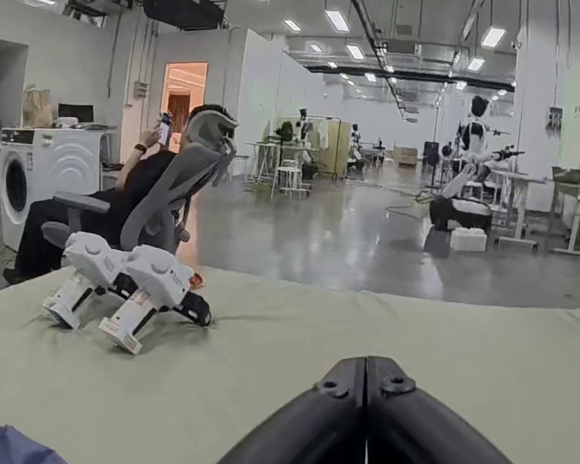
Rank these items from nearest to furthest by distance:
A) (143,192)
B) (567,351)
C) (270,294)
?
(567,351) → (270,294) → (143,192)

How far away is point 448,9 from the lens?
6326mm

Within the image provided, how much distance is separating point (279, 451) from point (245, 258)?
282.7cm

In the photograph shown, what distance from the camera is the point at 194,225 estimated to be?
3.867m

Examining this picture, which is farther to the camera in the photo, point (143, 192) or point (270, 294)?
point (143, 192)

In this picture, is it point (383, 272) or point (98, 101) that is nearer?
point (383, 272)

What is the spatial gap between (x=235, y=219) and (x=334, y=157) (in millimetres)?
3356

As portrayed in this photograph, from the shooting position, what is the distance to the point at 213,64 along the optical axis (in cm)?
667.1

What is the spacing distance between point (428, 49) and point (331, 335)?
25.103 ft

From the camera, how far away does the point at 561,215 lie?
160.91 inches

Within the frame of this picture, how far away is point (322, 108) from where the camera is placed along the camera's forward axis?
7108 mm

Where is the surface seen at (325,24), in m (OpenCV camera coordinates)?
(0.596, -4.342, 7.032)

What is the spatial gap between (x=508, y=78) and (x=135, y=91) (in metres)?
7.419

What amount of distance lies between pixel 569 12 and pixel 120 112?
327.64 inches

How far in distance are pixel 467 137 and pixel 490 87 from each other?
133.61 inches

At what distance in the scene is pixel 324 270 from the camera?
8.835ft

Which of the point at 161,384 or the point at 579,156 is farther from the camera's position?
the point at 579,156

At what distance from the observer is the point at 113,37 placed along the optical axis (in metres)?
6.510

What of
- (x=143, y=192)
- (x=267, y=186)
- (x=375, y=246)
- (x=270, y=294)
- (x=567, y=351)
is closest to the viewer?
(x=567, y=351)

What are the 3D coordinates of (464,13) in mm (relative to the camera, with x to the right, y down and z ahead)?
(3451, -4523, 6221)

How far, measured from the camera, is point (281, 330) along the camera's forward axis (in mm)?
773

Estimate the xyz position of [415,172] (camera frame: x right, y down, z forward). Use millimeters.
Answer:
(2312, -1091, 6595)

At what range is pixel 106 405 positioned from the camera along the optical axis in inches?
19.48
